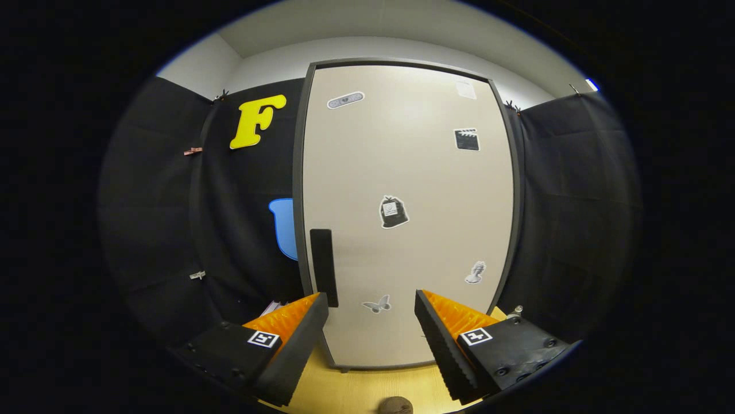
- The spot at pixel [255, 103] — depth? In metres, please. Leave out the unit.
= 0.640
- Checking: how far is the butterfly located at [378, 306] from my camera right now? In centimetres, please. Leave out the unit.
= 29.4
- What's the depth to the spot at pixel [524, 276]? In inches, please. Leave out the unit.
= 29.2
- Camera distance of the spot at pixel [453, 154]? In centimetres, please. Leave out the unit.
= 25.7
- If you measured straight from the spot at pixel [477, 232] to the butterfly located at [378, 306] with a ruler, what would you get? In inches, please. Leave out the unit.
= 8.7
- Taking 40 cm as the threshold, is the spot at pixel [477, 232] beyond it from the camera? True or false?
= false
